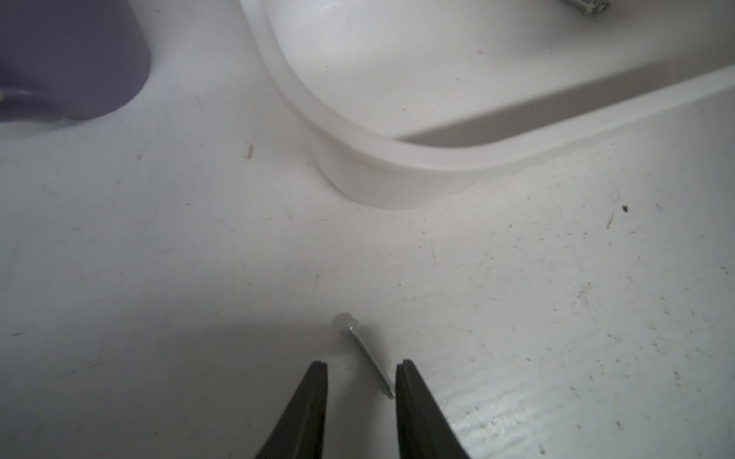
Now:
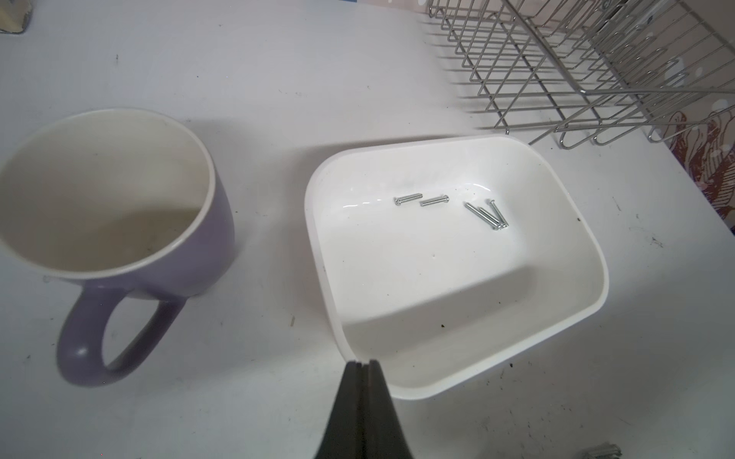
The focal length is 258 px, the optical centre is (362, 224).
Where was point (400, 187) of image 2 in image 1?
out of view
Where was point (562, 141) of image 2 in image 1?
out of view
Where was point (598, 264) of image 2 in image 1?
out of view
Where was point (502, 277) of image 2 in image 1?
[605, 82]
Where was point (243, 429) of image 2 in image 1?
[176, 299]
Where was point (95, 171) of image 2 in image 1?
out of view
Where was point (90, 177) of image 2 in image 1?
out of view
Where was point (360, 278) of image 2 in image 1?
[357, 90]
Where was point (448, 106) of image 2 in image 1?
out of view
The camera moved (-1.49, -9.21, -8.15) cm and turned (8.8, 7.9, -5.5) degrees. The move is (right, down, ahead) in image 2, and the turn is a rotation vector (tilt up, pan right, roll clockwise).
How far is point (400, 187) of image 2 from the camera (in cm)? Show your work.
Same point in image 1: out of view, so can't triangulate
Estimated depth ≈ 25.7 cm
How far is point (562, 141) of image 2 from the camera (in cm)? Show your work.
Same point in image 1: out of view, so can't triangulate
Estimated depth ≈ 38.4 cm
